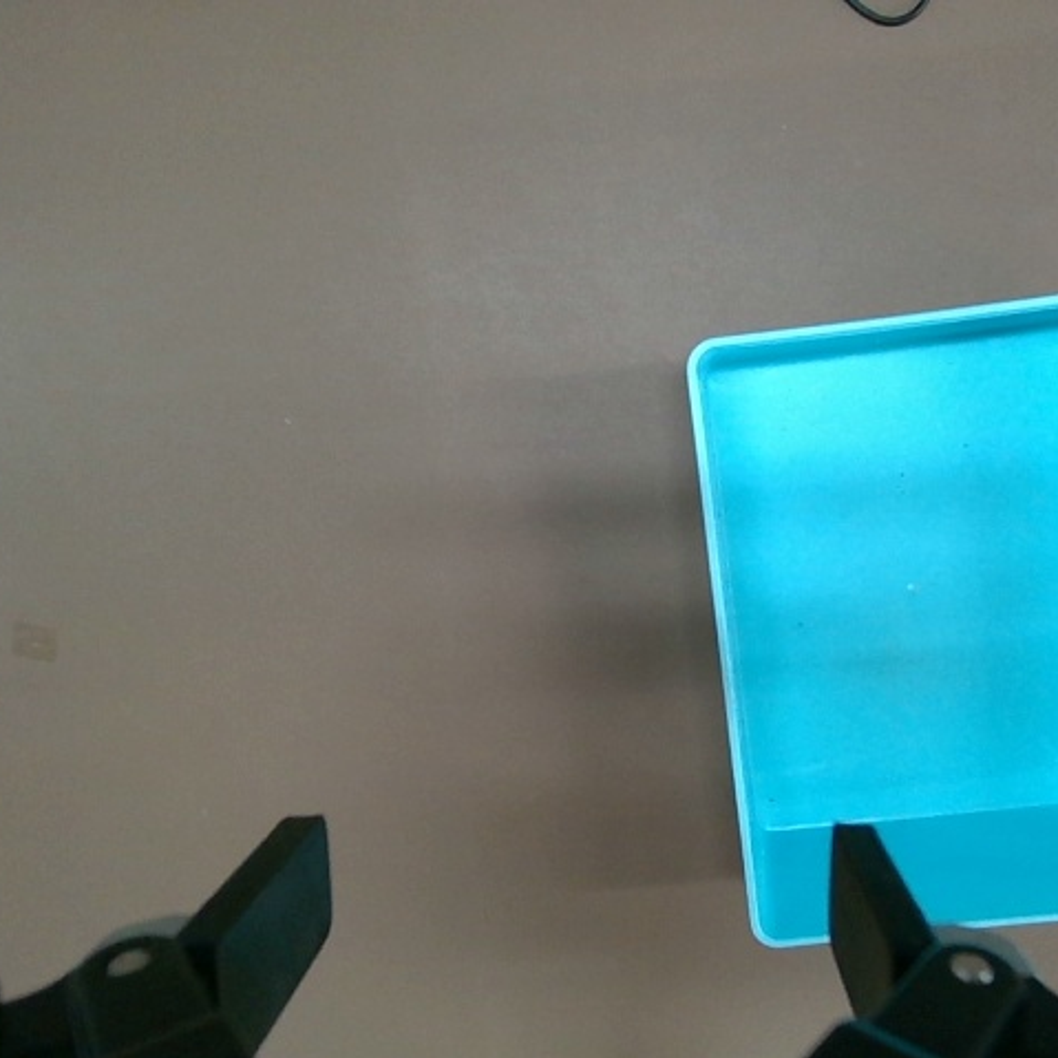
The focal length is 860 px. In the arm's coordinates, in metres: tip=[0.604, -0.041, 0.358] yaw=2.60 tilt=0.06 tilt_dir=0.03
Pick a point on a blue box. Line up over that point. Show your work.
Blue box: pixel (959, 498)
Spot straight below the gripper: (652, 543)
Gap right in the image ~ 0.181 m
Gap up in the image ~ 0.027 m
Image right, in the arm's axes = (cos(yaw), sin(yaw)) = (cos(2.60), sin(2.60)) = (-0.857, 0.516)
Image up, in the arm's axes = (-sin(yaw), cos(yaw)) = (-0.516, -0.857)
Move = gap right * image right + gap up * image up = 0.181 * (-0.857, 0.516) + 0.027 * (-0.516, -0.857) = (-0.169, 0.070) m
Target = tip + move = (0.604, -0.041) + (-0.169, 0.070) = (0.435, 0.029) m
Length of the move = sqrt((-0.169)**2 + 0.070**2) = 0.183 m
Lined up before moving (within 0.02 m)? 0.183 >= 0.02, so no
